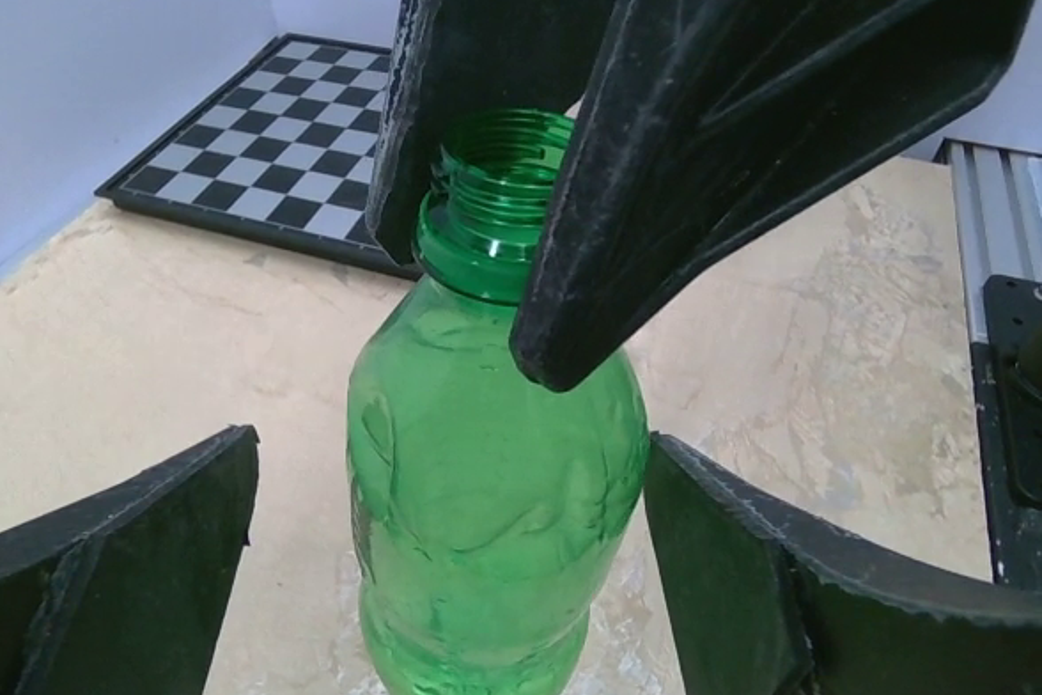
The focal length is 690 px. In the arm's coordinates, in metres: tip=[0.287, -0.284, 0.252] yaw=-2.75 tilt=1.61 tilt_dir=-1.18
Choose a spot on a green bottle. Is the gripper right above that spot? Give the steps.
Green bottle: at (497, 484)
Going straight down, the gripper lands at: (448, 454)
Offset right in the picture ≈ 0.011 m
Offset up in the picture ≈ -0.025 m
Picture right, in the arm's axes = (cos(yaw), sin(yaw)) = (cos(-2.75), sin(-2.75)) = (-0.924, -0.382)
Picture up, in the arm's axes = (-sin(yaw), cos(yaw)) = (0.382, -0.924)
Move = offset right · picture right + offset up · picture up = 0.011 · (-0.924, -0.382) + (-0.025) · (0.382, -0.924) = (-0.020, 0.019) m
Goal = tip + move = (0.287, -0.284) + (-0.020, 0.019) = (0.267, -0.265) m
Distance to move = √((-0.020)² + 0.019²) = 0.028 m
Lined up (within 0.02 m)? 0.028 ≥ 0.02, so no
